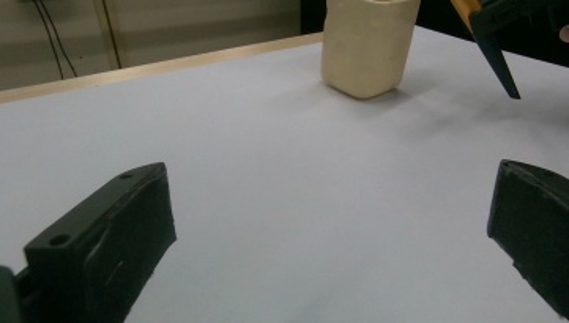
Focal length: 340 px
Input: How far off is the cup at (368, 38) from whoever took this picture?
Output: Depth: 34.5 cm.
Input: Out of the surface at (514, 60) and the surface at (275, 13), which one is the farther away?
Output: The surface at (275, 13), by depth.
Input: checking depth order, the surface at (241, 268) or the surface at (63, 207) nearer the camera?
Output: The surface at (241, 268), by the look of it.
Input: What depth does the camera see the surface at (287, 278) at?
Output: Maybe 19.8 cm.
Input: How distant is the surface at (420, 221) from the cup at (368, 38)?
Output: ~20.0 cm
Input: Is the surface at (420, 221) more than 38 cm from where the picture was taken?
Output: No
